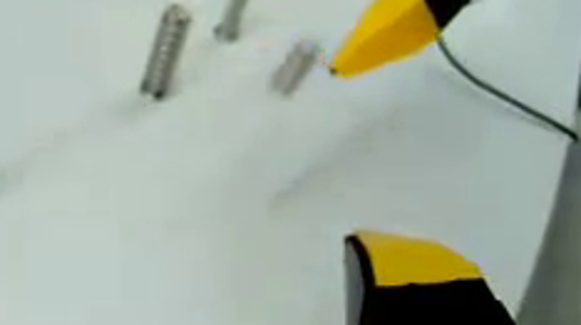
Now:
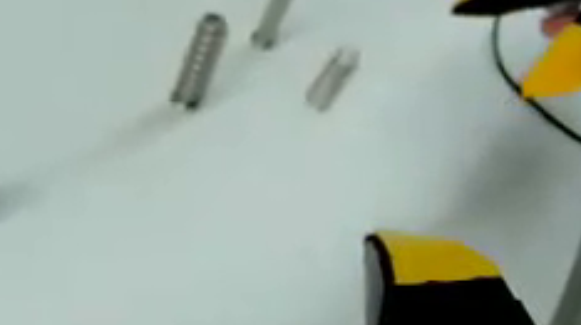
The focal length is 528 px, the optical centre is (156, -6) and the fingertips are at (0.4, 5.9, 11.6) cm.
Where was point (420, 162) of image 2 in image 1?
[386, 150]
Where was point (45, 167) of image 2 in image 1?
[22, 155]
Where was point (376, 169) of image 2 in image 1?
[342, 157]
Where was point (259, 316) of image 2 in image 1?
[238, 304]
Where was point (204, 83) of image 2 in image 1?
[170, 72]
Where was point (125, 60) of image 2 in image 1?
[93, 53]
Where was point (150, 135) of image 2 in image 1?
[121, 125]
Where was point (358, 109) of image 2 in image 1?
[321, 96]
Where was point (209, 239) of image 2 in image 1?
[185, 225]
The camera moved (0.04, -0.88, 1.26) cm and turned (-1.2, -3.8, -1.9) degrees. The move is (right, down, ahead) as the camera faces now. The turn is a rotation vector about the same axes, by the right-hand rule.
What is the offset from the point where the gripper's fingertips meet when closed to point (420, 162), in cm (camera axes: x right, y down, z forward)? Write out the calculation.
Match in image 1: (386, 150)
Lens distortion: too large to triangulate
Depth by eye ≈ 27.1 cm
Right of the camera ≈ 15.5 cm
Down from the camera ≈ 9.9 cm
Offset = (right, down, depth) − fingertips = (15.5, 9.9, 27.1) − (0.4, 5.9, 11.6) = (15.1, 4.0, 15.5) cm
Between the fingers? no
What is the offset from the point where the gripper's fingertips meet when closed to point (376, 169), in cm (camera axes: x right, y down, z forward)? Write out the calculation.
Match in image 1: (342, 157)
Lens distortion: too large to triangulate
Depth by eye ≈ 26.3 cm
Right of the camera ≈ 12.2 cm
Down from the camera ≈ 9.7 cm
Offset = (right, down, depth) − fingertips = (12.2, 9.7, 26.3) − (0.4, 5.9, 11.6) = (11.8, 3.8, 14.7) cm
Between the fingers? no
